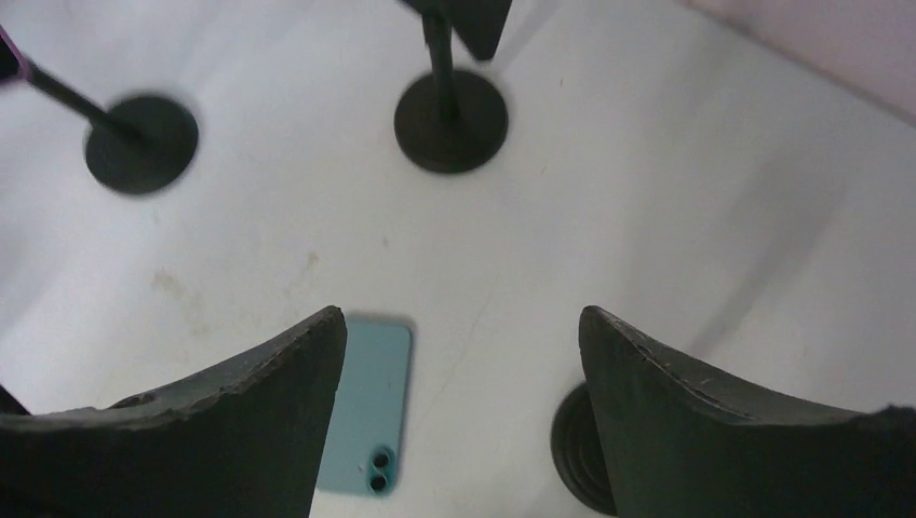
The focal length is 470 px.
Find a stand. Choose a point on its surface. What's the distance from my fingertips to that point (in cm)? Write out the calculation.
Where the fingertips would meet: at (459, 315), depth ≈ 14.9 cm
Stand: at (449, 113), depth ≈ 43.8 cm
Ahead = object depth − fingertip depth = 43.8 − 14.9 = 28.9 cm
Right of the fingertips ≈ -1.1 cm
Down from the fingertips ≈ -15.5 cm
Total distance = √(ahead² + right² + down²) = √(28.9² + (-1.1)² + (-15.5)²) = 32.8 cm
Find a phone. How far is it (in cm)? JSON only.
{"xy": [361, 459], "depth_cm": 39.5}
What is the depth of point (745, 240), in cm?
42.5
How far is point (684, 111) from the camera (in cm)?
45.6
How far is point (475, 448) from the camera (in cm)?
39.7
